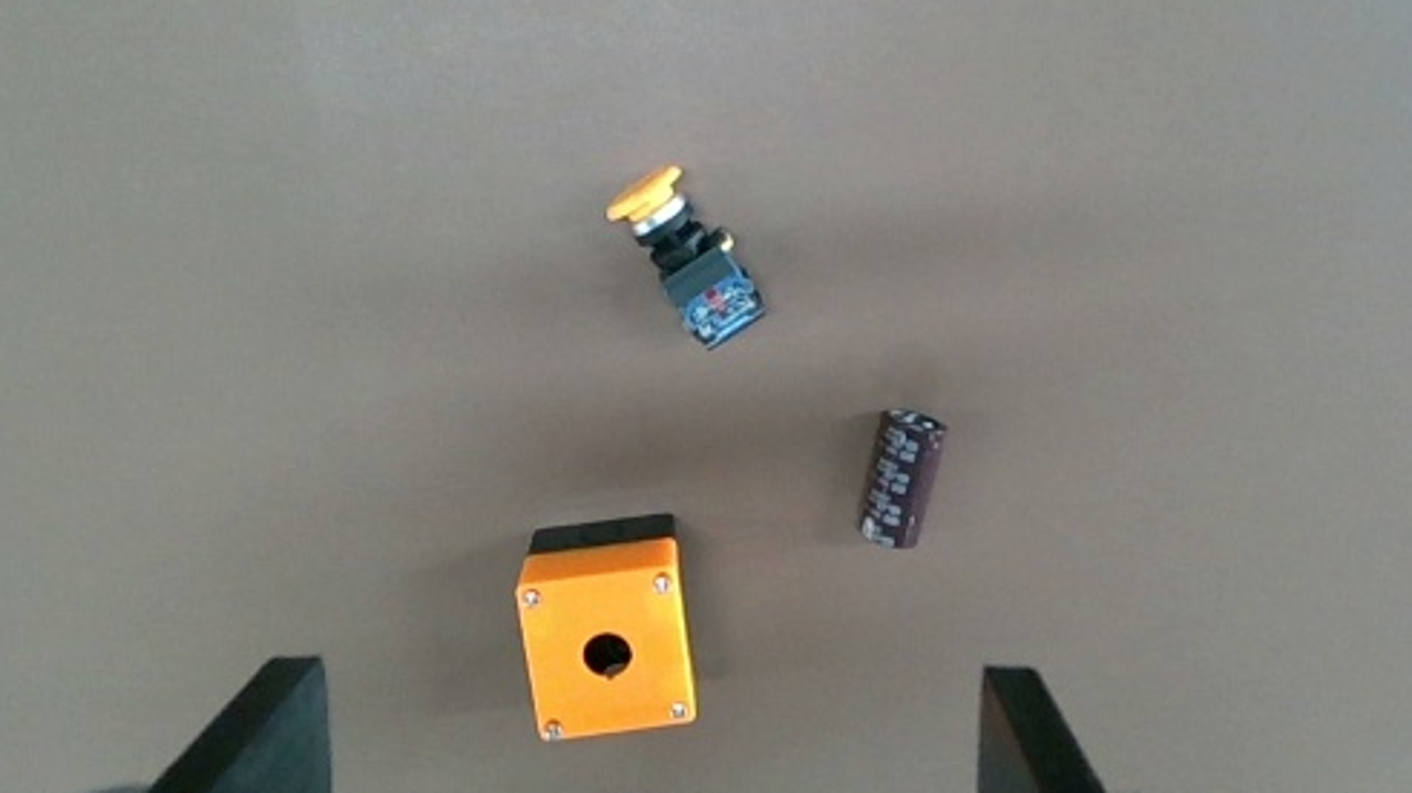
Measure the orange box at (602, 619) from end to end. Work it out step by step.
True size ≈ 9.3 cm
Opposite edges: (590, 525), (616, 730)
Size in the image = √((616 − 590)² + (730 − 525)²) = 207 px
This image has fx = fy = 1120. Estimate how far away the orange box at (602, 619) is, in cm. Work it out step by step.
Distance from the camera = focal length × true size ÷ size in the image = 1120 × 9.3 ÷ 207 = 50.3 cm
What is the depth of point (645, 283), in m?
0.53
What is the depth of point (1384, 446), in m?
0.57
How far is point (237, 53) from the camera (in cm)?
49.5
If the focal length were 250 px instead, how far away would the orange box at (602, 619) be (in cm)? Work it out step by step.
Distance from the camera = focal length × true size ÷ size in the image = 250 × 9.3 ÷ 207 = 11.2 cm
